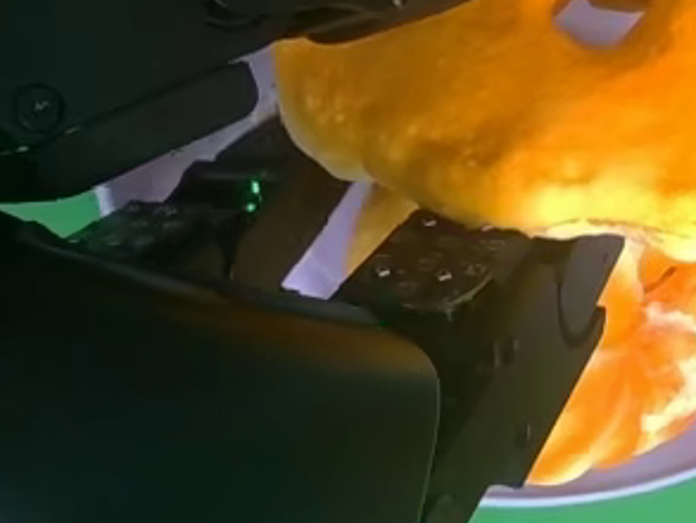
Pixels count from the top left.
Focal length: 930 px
nearer the camera? pixel 122,486 or pixel 633,336 -> Looks like pixel 122,486.
Judging from the image, how far is pixel 122,486 from pixel 530,60? Roughly is fine. -> About 74 mm.
Seen from the camera, which is farther off, pixel 530,60 or pixel 262,474? -> Probably pixel 530,60.
Estimate the camera's range to pixel 172,3. Roughly is fine. -> About 80 mm from the camera.
What's the range from the camera to pixel 595,208? Roughly is fine. -> About 107 mm.
